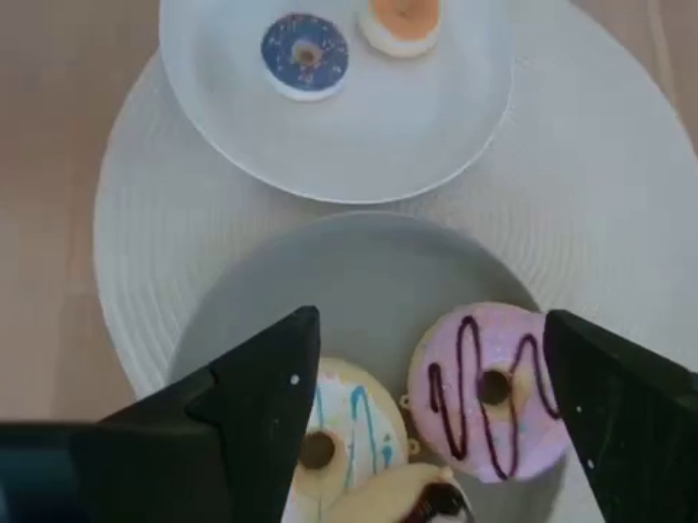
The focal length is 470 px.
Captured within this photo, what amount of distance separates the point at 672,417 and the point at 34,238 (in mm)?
273

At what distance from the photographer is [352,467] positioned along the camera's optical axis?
0.650ft

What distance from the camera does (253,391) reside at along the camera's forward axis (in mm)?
71

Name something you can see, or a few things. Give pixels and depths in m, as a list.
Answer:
- plate (361, 131): 0.268 m

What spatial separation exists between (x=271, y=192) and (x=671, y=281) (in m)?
0.244

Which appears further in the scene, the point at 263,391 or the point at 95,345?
the point at 95,345

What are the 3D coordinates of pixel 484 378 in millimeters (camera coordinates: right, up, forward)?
(65, -56, 221)

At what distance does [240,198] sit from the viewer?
25.7 cm

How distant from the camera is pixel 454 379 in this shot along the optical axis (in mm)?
214

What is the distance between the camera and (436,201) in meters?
0.267

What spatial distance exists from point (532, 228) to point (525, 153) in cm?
4.8

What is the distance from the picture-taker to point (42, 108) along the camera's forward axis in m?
0.260

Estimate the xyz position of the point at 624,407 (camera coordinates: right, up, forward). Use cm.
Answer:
(4.4, -2.3, 7.1)

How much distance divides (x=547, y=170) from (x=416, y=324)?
12.9 centimetres

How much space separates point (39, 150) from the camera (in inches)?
10.02

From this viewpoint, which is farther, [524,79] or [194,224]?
[524,79]

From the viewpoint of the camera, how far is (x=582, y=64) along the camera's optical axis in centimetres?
30.0

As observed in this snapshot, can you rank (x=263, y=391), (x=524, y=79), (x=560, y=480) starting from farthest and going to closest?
(x=524, y=79), (x=560, y=480), (x=263, y=391)
